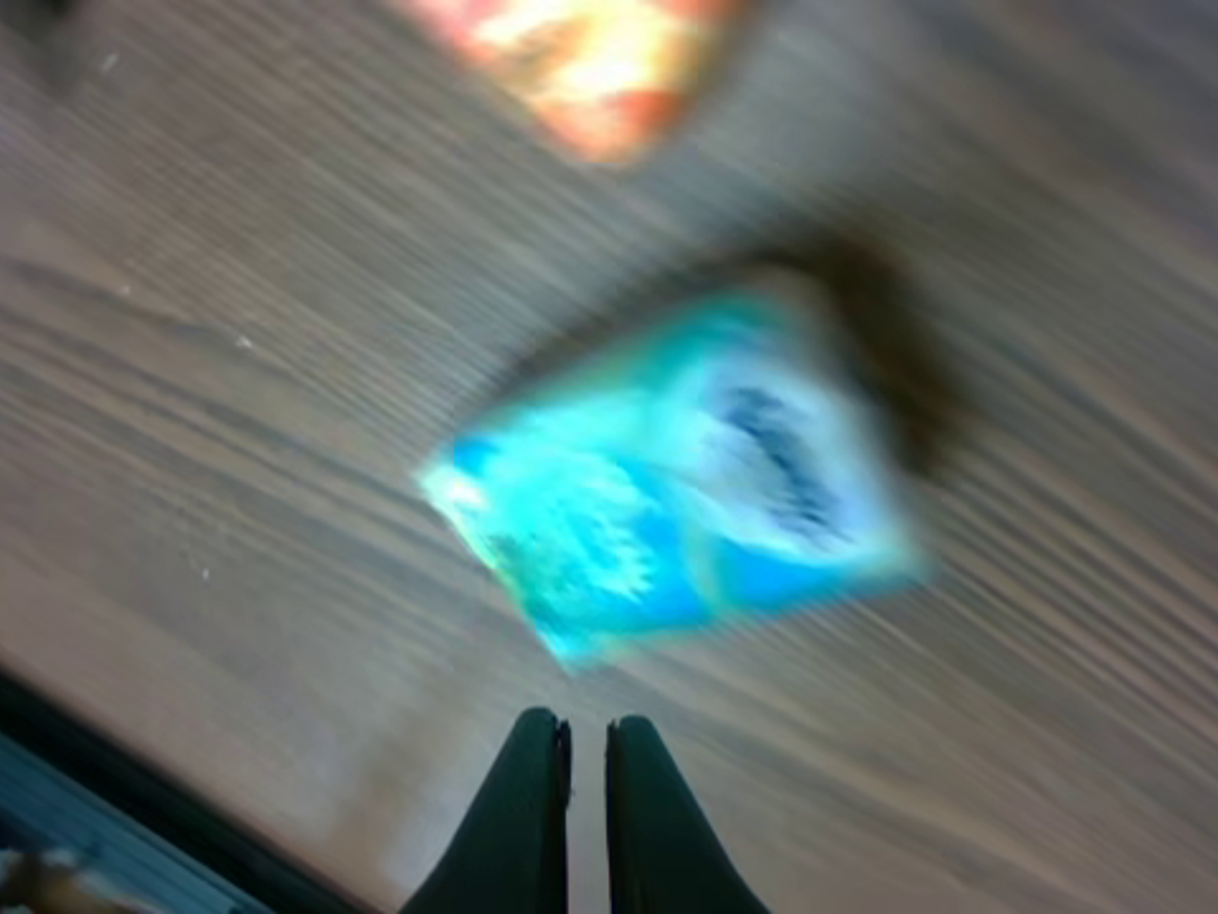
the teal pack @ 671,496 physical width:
5.0 centimeters
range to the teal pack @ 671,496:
13.4 centimeters
